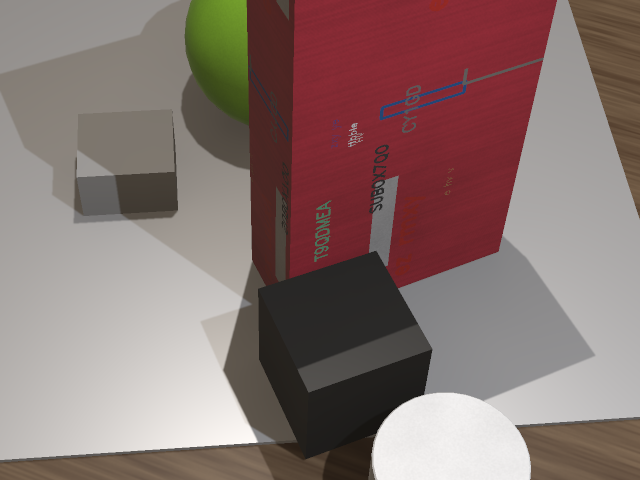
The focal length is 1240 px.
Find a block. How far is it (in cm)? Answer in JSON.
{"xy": [127, 162], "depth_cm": 46.5}
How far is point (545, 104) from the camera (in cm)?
52.2
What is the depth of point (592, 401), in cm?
43.2
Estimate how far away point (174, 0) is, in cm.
55.6
